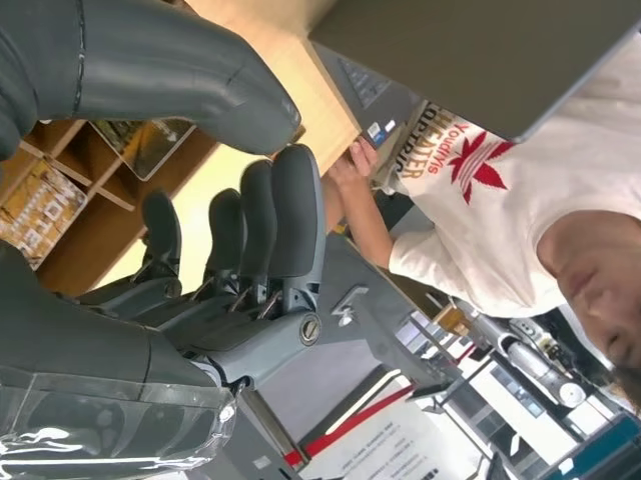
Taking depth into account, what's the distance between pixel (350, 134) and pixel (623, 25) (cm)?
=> 37 centimetres
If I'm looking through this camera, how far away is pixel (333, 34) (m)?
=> 0.39 metres
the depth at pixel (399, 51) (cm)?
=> 33 centimetres
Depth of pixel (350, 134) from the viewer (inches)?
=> 23 inches
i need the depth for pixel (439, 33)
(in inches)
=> 12 inches
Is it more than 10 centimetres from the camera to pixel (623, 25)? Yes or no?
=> yes
